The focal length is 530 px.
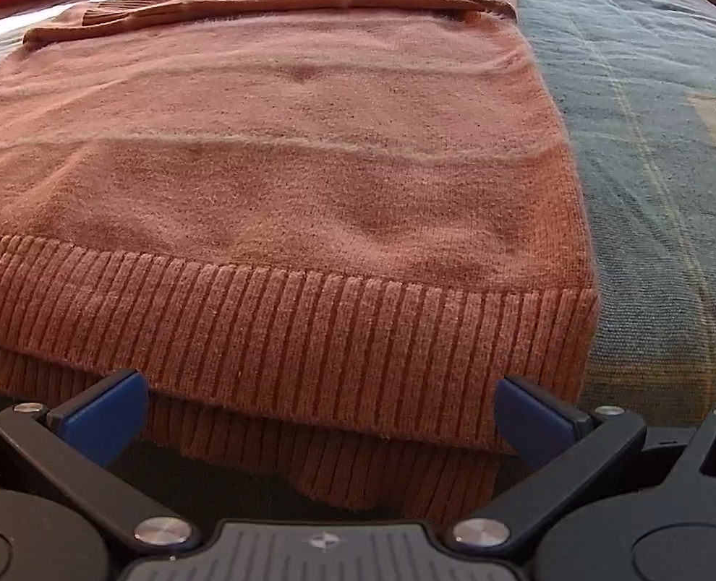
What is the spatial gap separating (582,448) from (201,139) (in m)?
0.222

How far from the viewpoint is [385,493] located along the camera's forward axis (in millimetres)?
162

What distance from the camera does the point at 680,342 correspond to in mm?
168

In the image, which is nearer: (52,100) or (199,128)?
(199,128)

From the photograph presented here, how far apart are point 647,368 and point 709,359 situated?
28 millimetres

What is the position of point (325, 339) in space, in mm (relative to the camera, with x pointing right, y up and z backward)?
(-10, -15, -170)

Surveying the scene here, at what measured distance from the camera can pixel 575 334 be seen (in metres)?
0.167

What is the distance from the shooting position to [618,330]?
0.174 meters

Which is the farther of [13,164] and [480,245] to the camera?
[13,164]

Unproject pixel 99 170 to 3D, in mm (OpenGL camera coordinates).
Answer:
(-124, 56, -234)

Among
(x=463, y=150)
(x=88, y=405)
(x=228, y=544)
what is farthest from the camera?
(x=463, y=150)

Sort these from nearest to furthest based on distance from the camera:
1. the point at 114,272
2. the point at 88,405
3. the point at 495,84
the point at 88,405, the point at 114,272, the point at 495,84

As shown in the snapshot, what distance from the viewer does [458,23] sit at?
13.86 inches

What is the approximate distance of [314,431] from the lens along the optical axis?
165 millimetres

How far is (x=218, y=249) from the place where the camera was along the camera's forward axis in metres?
0.199

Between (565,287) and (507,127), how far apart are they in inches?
4.09

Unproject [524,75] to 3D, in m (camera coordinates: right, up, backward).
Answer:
(0.097, 0.121, -0.281)

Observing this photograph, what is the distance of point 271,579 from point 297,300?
0.130m

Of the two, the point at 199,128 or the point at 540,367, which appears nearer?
the point at 540,367

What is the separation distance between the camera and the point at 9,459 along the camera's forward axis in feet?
0.237

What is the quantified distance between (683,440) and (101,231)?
0.700 ft

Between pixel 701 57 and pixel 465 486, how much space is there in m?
0.406

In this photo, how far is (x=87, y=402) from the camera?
0.323ft
